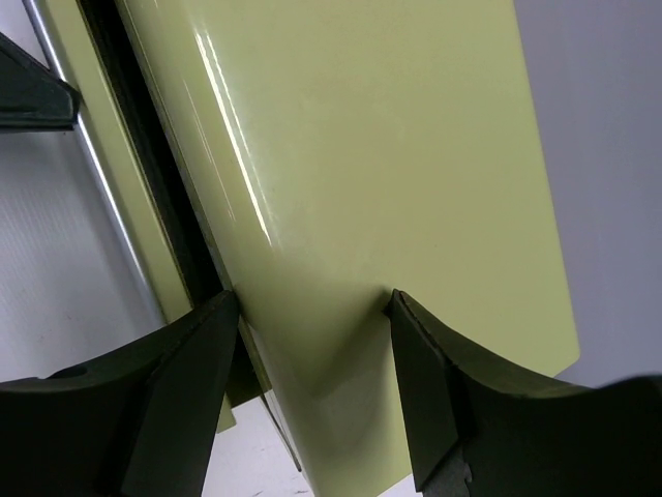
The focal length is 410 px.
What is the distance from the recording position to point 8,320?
0.274 meters

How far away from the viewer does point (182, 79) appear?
0.389 feet

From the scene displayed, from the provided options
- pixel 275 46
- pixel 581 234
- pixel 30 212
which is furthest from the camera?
pixel 581 234

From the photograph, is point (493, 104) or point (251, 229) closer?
point (251, 229)

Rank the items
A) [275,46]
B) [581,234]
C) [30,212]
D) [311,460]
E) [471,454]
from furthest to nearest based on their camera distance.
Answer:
1. [581,234]
2. [30,212]
3. [311,460]
4. [275,46]
5. [471,454]

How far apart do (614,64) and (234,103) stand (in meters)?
0.423

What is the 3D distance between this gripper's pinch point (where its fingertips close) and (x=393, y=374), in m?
0.041

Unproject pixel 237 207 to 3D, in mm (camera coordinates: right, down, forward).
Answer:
(-29, -15, 127)

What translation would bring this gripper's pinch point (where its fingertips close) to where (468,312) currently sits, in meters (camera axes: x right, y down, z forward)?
(0.062, 0.007, 0.015)

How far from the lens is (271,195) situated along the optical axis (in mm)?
129

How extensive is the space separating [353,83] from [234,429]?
0.999ft

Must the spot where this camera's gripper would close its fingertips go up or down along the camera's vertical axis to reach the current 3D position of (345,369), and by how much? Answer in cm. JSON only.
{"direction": "down", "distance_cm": 2.4}

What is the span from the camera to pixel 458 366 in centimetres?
8.0

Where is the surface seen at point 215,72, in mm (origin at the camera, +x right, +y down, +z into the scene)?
(-34, -54, 119)

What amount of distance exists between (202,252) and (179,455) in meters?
0.088

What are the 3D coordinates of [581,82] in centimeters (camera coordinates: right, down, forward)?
(23.2, -16.0, 37.1)

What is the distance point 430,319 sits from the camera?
0.112m

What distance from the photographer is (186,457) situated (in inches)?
3.75

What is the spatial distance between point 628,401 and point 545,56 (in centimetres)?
41.1

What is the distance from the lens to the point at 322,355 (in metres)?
0.141

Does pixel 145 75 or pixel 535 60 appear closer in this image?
pixel 145 75

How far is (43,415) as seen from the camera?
1.92 inches

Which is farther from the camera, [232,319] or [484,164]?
[484,164]

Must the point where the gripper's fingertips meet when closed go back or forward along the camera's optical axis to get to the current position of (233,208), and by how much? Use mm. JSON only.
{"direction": "back", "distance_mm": 22}

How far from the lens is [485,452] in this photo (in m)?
0.062

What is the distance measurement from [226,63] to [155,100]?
1.15 inches
